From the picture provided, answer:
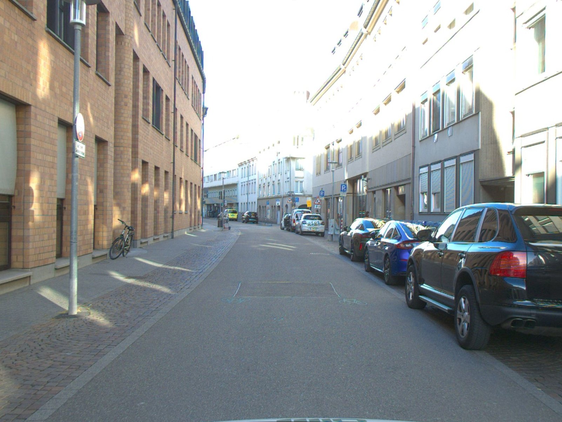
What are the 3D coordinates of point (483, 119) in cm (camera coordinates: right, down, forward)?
(561, -243, 1561)

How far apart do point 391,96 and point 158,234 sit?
13.2m

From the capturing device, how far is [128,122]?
66.0ft

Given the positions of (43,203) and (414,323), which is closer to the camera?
(414,323)

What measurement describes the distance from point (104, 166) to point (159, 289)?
7080 millimetres

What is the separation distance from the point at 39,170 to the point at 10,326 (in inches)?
183

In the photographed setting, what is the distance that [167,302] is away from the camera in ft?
31.7

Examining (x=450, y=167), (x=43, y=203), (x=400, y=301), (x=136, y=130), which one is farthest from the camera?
(x=136, y=130)

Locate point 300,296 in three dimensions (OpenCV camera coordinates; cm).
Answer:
(36, 147, 1019)

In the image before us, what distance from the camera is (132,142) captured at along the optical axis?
20386 mm

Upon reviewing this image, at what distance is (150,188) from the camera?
82.5 feet

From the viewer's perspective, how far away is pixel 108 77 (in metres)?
17.4

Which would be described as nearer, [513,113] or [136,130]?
[513,113]

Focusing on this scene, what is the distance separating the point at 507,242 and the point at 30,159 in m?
9.28

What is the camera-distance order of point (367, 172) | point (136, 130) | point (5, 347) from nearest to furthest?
point (5, 347)
point (136, 130)
point (367, 172)

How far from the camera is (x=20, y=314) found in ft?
29.0

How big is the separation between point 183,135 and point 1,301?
28019 mm

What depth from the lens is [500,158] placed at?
602 inches

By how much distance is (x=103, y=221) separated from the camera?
1742cm

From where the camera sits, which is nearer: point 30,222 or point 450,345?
point 450,345

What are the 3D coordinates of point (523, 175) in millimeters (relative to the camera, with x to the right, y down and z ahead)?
(5567, -776, 12916)

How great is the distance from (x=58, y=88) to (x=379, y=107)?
20968 millimetres

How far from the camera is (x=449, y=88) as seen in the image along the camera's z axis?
18718 millimetres
